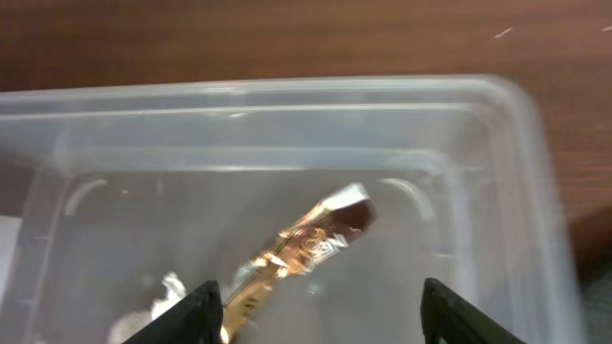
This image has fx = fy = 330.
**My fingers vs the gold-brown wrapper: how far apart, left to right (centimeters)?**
0.2 cm right.

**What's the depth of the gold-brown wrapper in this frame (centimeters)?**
19.9 cm.

